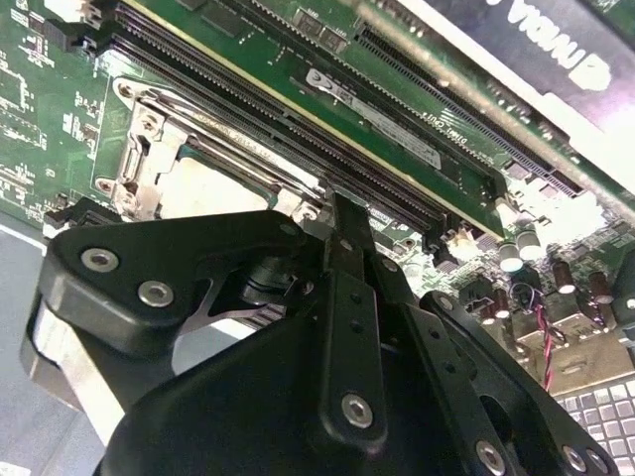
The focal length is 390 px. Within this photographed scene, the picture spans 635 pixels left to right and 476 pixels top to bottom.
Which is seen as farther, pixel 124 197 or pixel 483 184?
pixel 124 197

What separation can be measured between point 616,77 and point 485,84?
0.015 meters

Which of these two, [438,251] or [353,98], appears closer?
[353,98]

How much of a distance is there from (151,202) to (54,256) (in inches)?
4.34

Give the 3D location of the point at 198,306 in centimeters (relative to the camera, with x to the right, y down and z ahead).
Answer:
(-2.9, 1.8, 9.7)

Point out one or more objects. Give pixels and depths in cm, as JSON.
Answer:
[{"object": "black card", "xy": [556, 41], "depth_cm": 4.6}]

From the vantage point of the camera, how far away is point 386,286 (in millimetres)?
115

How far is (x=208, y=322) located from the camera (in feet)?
0.327

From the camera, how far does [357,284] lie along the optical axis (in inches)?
3.89

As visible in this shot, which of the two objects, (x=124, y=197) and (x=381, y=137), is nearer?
(x=381, y=137)

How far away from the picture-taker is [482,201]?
124mm

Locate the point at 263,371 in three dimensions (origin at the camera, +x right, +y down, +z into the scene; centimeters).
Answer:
(-1.0, 2.5, 7.2)

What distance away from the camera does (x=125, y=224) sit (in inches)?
3.32

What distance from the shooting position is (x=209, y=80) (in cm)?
13.2

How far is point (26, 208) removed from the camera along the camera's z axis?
0.207 metres

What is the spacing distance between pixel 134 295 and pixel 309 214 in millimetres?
100

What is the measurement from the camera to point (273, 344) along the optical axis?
0.079 metres

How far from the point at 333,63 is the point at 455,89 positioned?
78 mm
